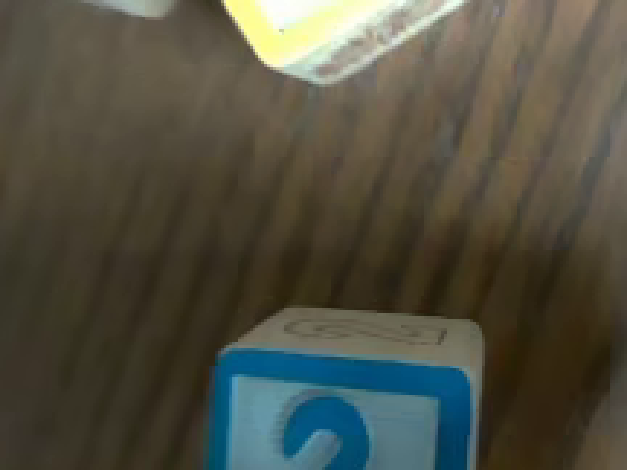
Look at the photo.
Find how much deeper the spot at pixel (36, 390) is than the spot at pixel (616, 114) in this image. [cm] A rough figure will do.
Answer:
2
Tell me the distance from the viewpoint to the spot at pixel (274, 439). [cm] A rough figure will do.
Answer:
11
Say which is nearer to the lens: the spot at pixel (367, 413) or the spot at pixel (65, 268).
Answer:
spot at pixel (367, 413)
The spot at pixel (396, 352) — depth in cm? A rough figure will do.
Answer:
11
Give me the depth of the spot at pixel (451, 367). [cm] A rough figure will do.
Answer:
10
